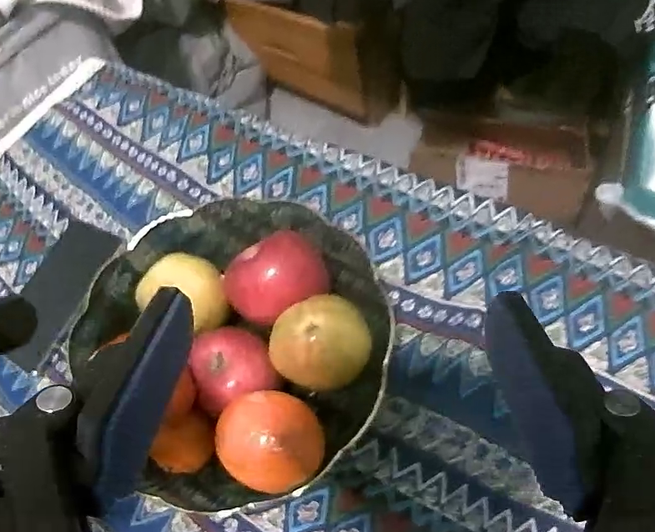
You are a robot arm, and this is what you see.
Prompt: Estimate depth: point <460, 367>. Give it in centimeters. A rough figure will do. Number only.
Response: 33

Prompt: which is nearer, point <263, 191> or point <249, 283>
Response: point <249, 283>

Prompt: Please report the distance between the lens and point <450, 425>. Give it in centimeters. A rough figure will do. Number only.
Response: 31

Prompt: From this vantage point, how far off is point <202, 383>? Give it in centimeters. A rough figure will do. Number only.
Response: 33

